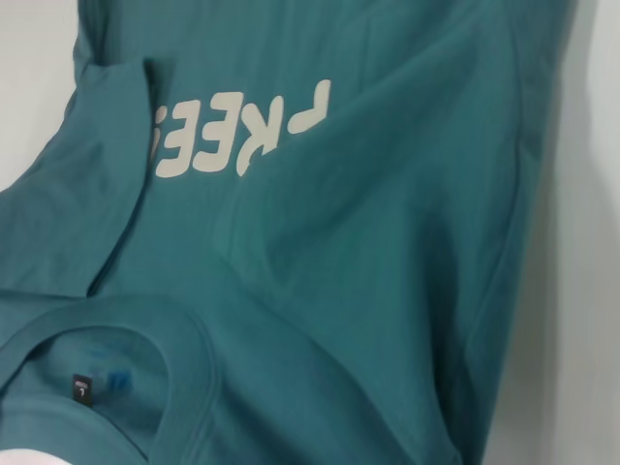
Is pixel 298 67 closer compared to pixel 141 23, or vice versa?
pixel 298 67

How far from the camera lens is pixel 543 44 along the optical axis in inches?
10.14

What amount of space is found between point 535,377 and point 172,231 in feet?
0.743

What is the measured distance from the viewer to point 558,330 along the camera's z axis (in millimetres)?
234

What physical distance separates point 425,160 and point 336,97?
7.0 cm

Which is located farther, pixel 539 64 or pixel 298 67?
pixel 298 67

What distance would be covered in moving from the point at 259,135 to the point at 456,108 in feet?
0.409

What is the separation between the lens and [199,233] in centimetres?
35.1

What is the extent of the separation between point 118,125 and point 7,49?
34.7 centimetres

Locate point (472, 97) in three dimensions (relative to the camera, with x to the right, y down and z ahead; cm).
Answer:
(7.0, -6.1, 26.3)

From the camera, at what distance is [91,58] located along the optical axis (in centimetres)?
46.9

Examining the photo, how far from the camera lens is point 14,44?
0.662 metres

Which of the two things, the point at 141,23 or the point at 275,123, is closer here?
the point at 275,123

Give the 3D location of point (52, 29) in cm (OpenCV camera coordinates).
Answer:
(-26.6, -20.7, 59.9)

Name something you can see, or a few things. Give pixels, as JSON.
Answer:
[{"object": "shirt", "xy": [387, 243]}, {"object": "dark neck tag", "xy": [85, 387]}]

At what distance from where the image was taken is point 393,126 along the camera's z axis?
27.3 cm

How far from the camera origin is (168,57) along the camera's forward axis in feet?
1.382

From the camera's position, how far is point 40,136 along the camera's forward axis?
55.2cm
